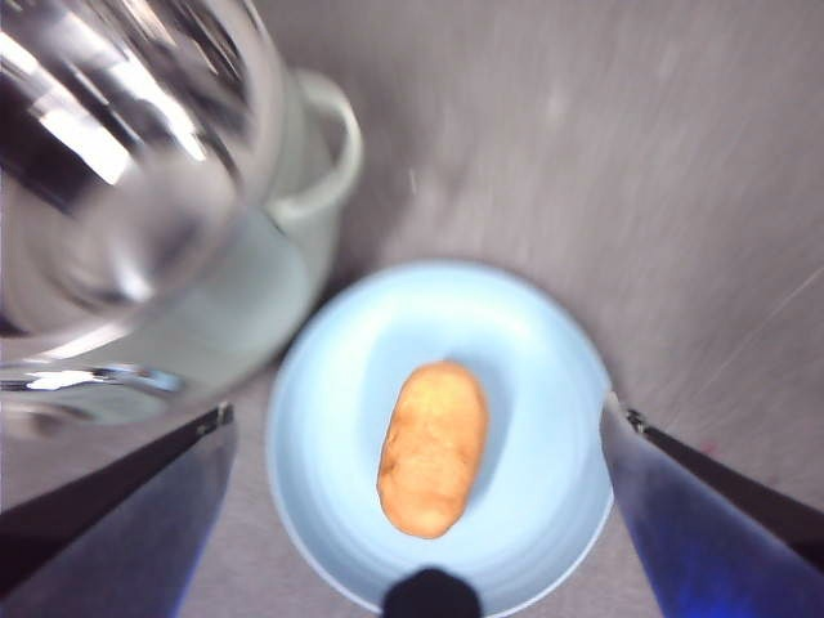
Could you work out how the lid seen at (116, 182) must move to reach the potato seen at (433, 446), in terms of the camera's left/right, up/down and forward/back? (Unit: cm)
right by 21.7 cm; down by 15.8 cm; back by 10.4 cm
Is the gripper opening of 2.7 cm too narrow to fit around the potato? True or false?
true
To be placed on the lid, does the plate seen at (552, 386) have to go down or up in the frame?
up
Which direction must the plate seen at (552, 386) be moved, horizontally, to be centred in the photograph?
left
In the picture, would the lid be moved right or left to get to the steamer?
right
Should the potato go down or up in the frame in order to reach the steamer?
up
